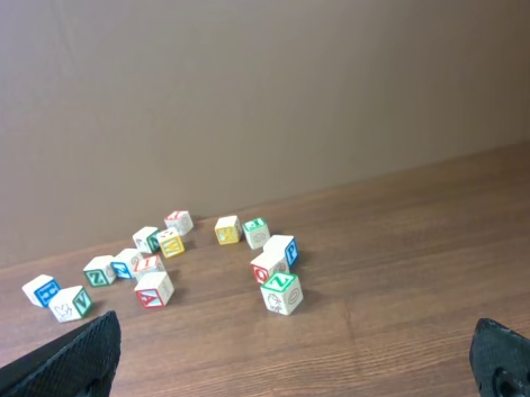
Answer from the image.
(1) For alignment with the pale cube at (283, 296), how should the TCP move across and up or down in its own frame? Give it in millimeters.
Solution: 14 left / 170 down
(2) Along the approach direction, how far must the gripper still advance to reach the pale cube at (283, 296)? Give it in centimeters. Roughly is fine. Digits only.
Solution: 23
